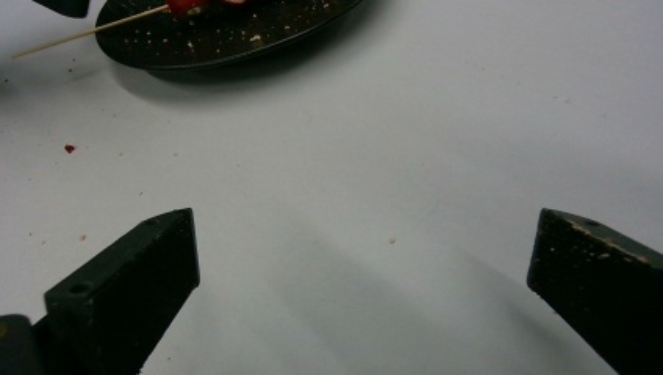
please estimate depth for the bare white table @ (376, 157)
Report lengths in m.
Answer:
approx. 0.152 m
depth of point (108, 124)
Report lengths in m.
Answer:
approx. 0.202 m
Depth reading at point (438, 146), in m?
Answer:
approx. 0.149 m
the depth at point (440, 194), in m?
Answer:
approx. 0.135 m
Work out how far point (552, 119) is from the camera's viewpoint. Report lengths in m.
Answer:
approx. 0.146 m
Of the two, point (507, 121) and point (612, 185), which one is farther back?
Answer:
point (507, 121)
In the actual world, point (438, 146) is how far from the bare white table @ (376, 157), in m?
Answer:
approx. 0.028 m
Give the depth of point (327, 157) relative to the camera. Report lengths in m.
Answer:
approx. 0.156 m
